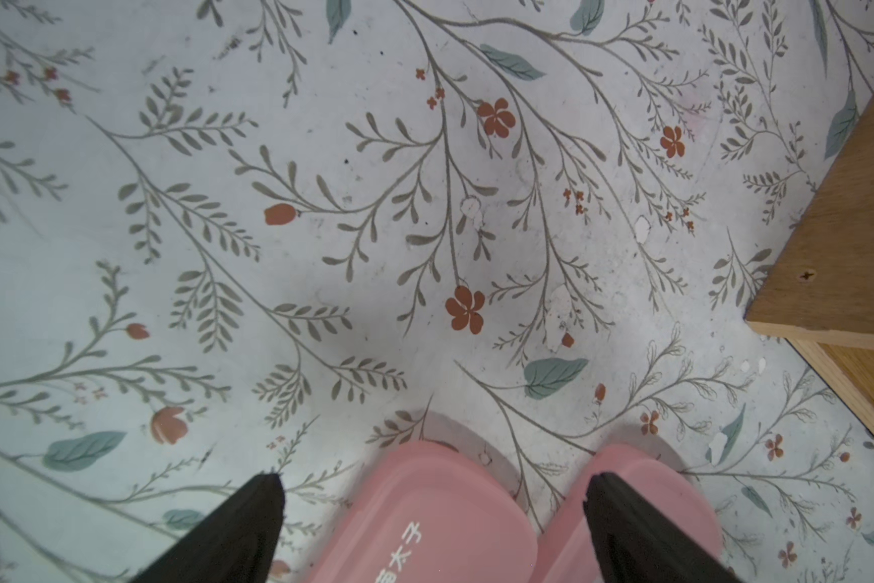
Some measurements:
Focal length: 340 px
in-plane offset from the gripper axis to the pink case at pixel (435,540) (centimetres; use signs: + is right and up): (-0.3, -4.0)
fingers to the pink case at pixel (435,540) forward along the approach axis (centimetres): 1.0
